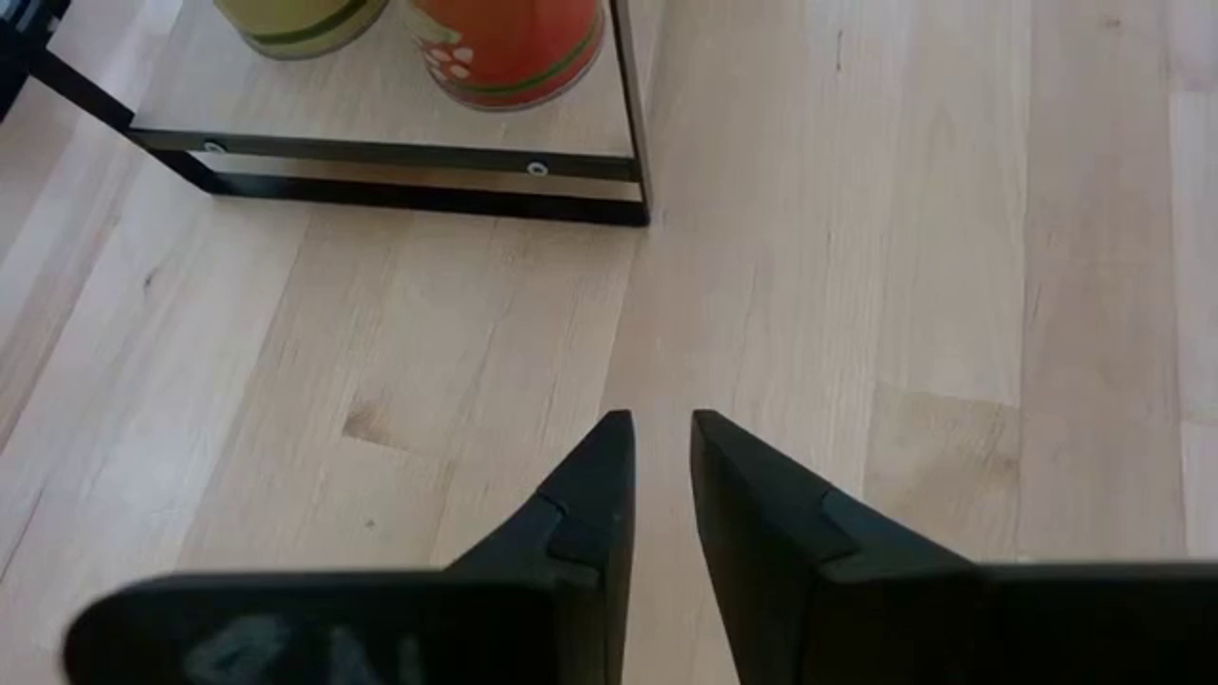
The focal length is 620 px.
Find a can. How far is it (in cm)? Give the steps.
Position in the image: (509, 50)
Edge pixels: (421, 55), (596, 55)
Size in the image = 596 - 421 = 175 px
Real size ≈ 5.8 cm
Depth = focal length * real size / size in the image = 620 * 5.8 / 175 = 20.5 cm
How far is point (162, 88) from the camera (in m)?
0.235
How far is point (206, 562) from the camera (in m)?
0.223
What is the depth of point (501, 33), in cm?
18.3
